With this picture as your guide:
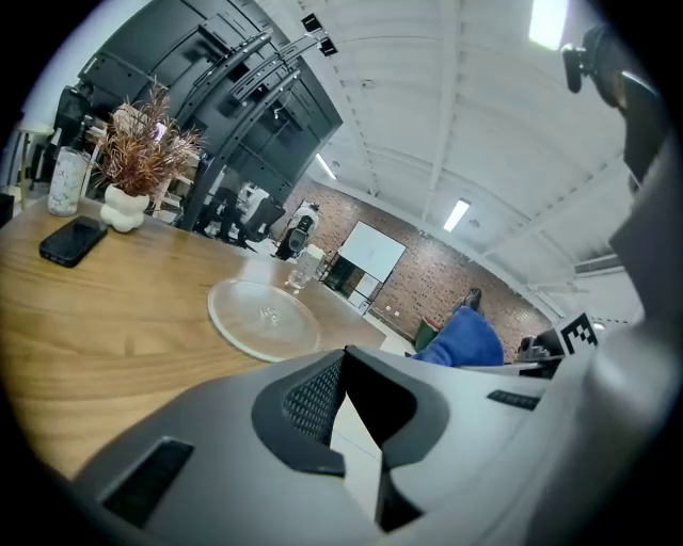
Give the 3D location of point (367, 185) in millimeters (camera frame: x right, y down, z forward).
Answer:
(607, -2183, 3744)

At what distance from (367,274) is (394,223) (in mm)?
1567

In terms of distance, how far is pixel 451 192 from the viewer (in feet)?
7.808

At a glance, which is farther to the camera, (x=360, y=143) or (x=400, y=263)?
(x=400, y=263)

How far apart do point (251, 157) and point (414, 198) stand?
11.933ft

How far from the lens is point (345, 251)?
3.404 meters

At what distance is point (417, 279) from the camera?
3.561 meters

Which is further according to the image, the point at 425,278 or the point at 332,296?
the point at 425,278

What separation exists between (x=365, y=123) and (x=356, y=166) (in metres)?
1.321

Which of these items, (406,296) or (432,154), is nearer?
(432,154)

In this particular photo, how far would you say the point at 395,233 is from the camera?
3.866m

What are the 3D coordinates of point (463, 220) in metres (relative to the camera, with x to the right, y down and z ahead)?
(2.511, -1.076, 2.829)

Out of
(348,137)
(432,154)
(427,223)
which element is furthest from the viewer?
(427,223)

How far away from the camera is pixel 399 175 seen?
9.466 feet

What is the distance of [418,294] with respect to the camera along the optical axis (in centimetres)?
350.8

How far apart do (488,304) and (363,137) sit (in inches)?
179.55

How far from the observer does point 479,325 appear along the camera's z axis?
0.151 meters

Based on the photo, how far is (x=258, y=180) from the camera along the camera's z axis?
0.657 meters

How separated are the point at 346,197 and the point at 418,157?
8.118 feet

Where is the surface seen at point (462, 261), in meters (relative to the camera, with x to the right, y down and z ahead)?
(2.876, -0.235, 3.373)

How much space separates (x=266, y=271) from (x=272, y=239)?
4042 mm

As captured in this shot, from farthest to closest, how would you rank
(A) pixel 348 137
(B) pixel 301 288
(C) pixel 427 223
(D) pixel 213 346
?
(C) pixel 427 223
(A) pixel 348 137
(B) pixel 301 288
(D) pixel 213 346

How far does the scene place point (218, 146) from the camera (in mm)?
415
